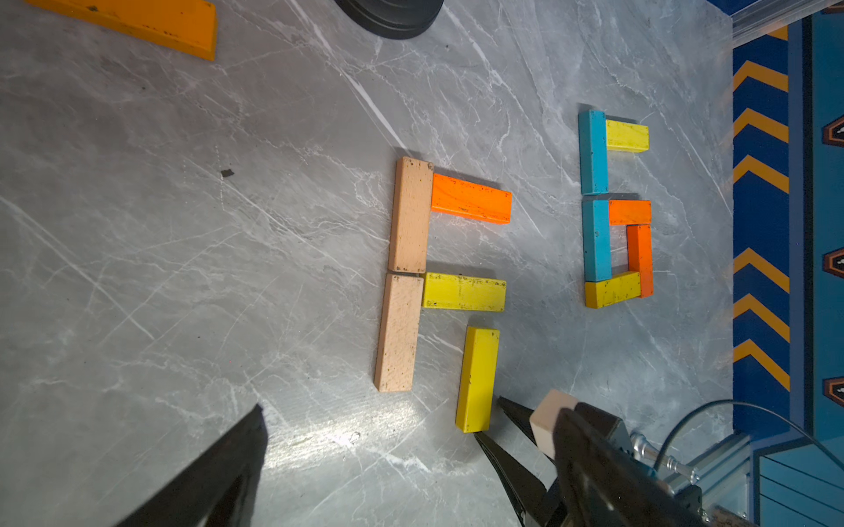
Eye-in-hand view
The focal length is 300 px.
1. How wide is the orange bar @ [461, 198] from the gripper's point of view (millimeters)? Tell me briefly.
Approximately 30 mm.
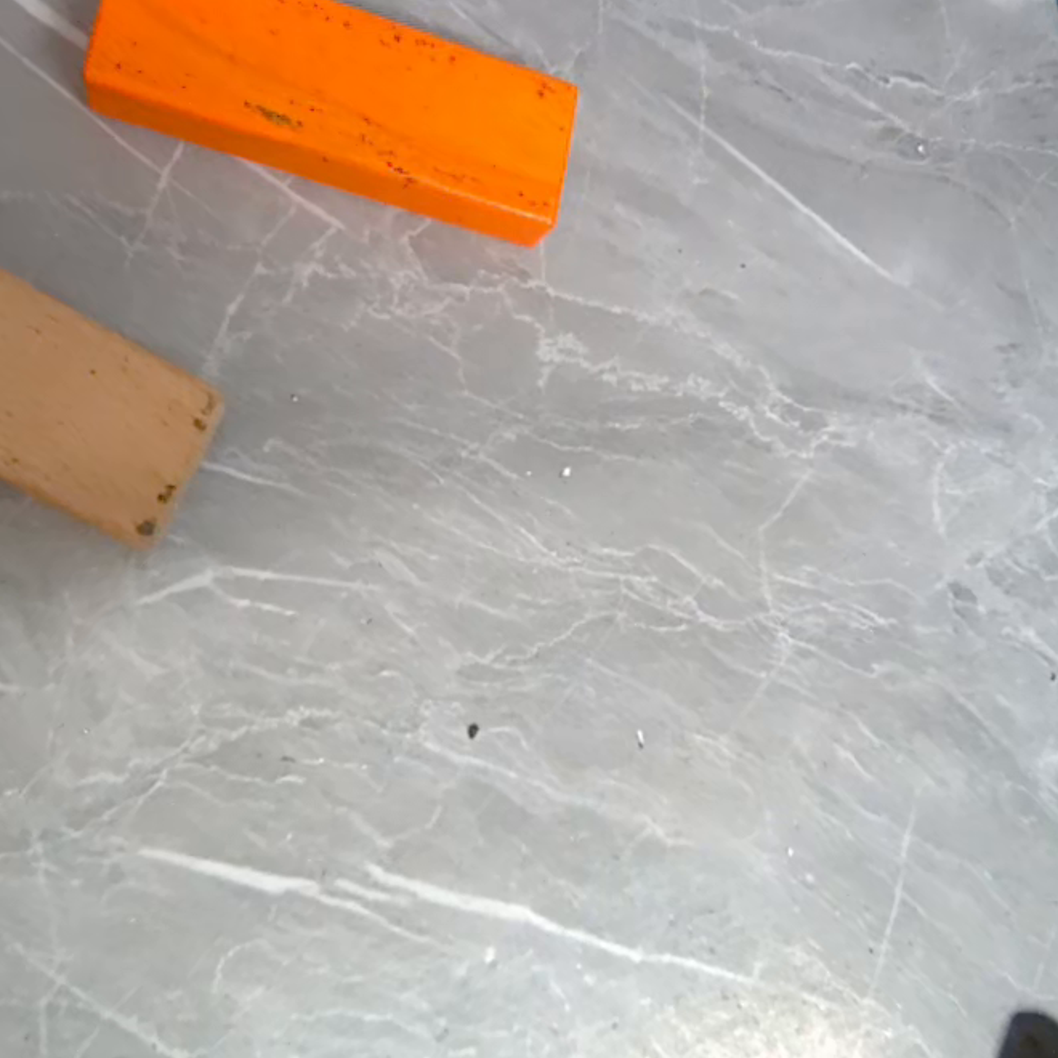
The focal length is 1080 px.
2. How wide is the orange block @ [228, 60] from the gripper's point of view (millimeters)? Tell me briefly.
Approximately 31 mm.
